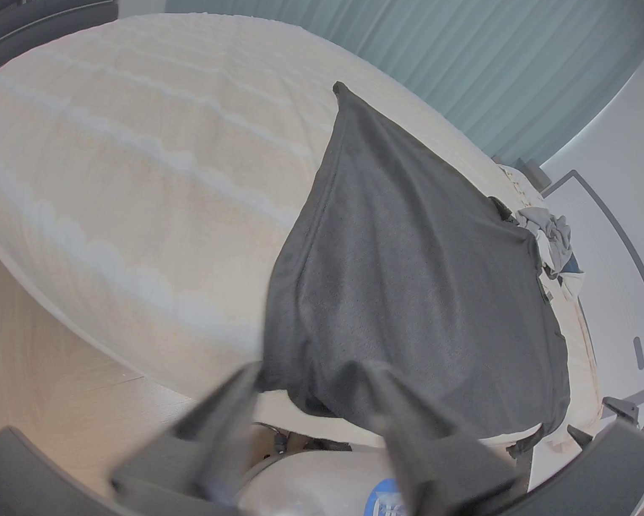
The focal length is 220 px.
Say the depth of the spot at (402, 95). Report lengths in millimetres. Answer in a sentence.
The spot at (402, 95) has a depth from the camera of 673 mm.

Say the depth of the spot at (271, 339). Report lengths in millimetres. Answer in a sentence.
The spot at (271, 339) has a depth from the camera of 104 mm.

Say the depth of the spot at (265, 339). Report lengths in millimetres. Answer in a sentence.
The spot at (265, 339) has a depth from the camera of 103 mm.

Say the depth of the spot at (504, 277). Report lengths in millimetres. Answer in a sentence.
The spot at (504, 277) has a depth from the camera of 273 mm.

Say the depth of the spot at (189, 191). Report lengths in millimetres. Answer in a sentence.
The spot at (189, 191) has a depth from the camera of 114 mm.

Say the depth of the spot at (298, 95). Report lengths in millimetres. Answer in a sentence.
The spot at (298, 95) has a depth from the camera of 245 mm.

